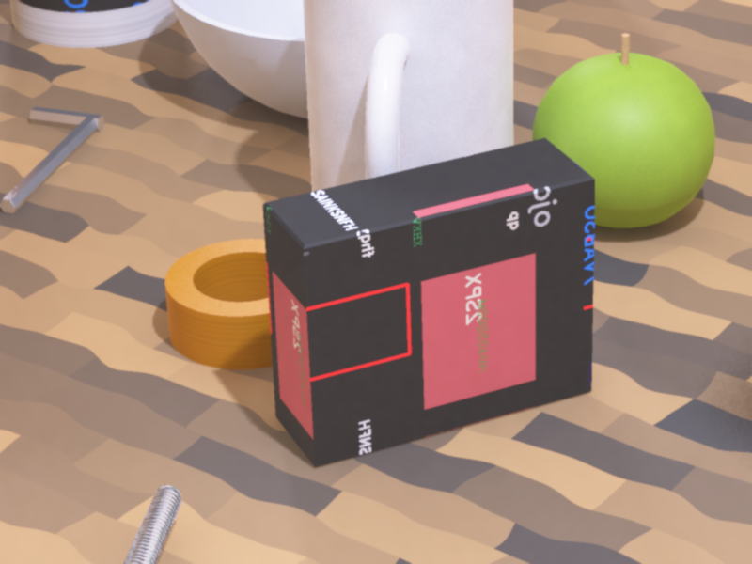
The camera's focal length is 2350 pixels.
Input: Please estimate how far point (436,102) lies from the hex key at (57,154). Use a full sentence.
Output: The 3D distance between point (436,102) and the hex key at (57,154) comes to 175 mm.
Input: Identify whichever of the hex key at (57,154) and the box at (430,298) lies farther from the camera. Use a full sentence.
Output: Between the hex key at (57,154) and the box at (430,298), the one lying at greater depth is the hex key.
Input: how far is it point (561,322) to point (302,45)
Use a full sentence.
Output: The straight-line distance between point (561,322) and point (302,45) is 181 mm.
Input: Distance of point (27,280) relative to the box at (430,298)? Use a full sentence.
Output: The direct distance between the box at (430,298) and point (27,280) works out to 171 mm.
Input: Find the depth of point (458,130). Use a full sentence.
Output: Looking through the camera, point (458,130) is about 736 mm away.
